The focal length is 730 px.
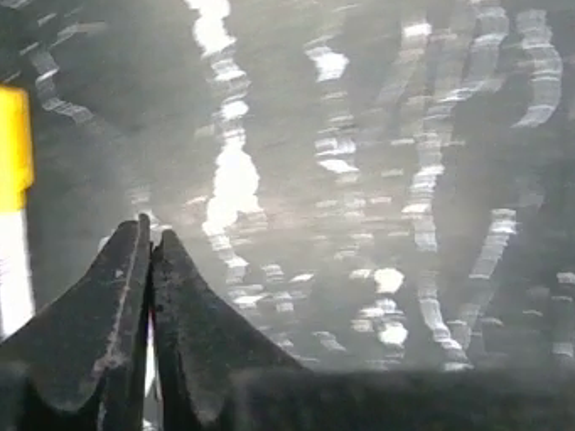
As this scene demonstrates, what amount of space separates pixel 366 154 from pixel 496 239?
60 millimetres

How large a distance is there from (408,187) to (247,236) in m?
0.059

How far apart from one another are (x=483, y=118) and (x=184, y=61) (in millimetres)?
105

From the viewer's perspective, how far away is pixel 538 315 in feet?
0.966

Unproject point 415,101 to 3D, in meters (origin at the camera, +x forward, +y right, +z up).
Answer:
(0.255, 0.042, 0.039)

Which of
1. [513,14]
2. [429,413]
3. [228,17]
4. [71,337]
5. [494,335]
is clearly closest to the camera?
[429,413]

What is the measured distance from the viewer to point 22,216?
23.2 centimetres

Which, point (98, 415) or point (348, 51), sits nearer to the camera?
point (98, 415)

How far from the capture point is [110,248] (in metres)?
0.121

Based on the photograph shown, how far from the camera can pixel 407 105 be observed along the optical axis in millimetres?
254

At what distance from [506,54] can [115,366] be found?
8.44 inches

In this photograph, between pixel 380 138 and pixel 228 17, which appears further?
pixel 380 138

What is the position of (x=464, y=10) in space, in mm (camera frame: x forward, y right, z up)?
(248, 57, 68)

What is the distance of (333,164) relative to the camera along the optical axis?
10.03 inches

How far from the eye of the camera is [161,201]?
0.244 metres

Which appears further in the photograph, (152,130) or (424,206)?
(424,206)

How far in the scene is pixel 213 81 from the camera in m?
0.235

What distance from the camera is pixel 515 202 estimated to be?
10.88 inches

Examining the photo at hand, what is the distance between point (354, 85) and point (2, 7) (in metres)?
0.117

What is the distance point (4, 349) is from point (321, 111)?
18.0cm

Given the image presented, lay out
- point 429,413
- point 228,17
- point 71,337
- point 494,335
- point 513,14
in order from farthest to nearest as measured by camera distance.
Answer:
point 494,335 → point 513,14 → point 228,17 → point 71,337 → point 429,413

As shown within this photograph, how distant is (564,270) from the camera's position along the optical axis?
29.0 cm

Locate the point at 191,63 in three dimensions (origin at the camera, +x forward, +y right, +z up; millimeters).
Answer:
(231, -31, 49)
